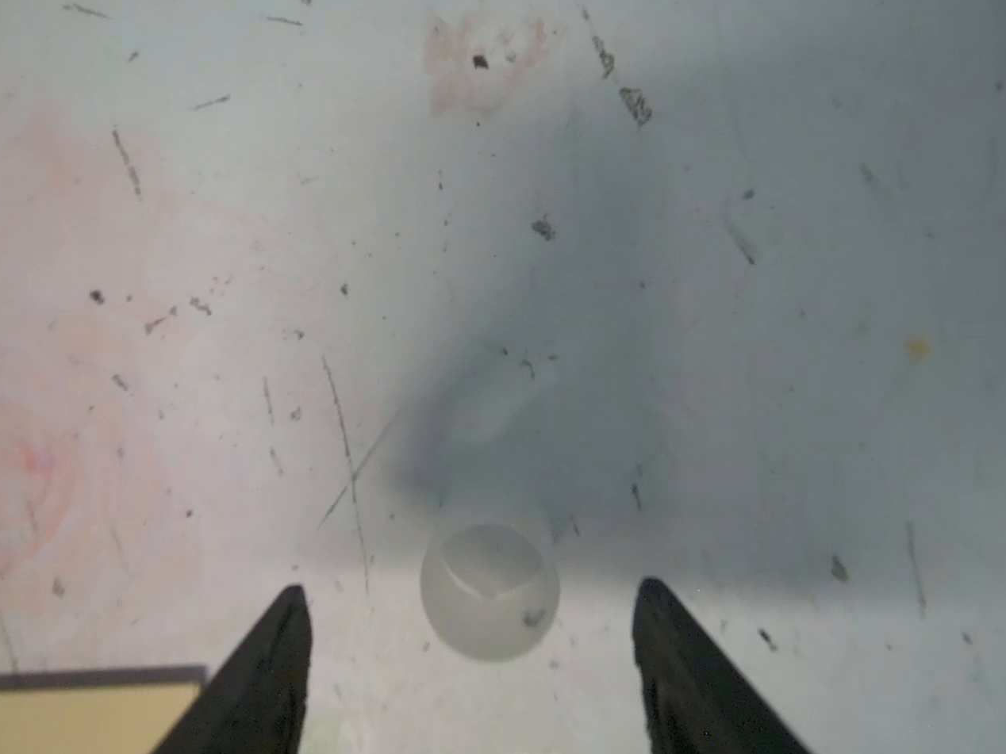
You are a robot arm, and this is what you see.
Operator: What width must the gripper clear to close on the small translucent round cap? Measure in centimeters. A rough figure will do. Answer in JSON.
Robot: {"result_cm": 3}
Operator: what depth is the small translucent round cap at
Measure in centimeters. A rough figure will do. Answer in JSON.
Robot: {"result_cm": 12}
